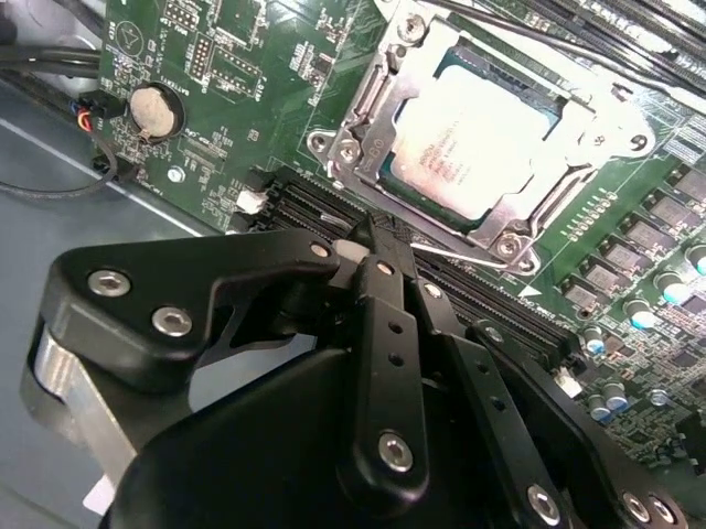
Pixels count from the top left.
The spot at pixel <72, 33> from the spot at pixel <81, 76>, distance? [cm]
1.8 cm

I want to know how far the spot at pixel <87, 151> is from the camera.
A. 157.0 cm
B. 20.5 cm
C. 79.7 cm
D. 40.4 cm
B.

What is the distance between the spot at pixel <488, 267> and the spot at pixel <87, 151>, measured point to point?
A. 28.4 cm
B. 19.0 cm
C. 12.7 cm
B.

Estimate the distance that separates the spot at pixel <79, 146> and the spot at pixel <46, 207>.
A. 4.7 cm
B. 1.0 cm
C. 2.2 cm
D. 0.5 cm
A.

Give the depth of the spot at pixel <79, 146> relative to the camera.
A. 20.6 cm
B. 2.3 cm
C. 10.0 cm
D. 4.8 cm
A.

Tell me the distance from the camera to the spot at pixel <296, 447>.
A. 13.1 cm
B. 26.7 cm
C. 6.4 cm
C.

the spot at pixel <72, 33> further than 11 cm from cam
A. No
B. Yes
B.

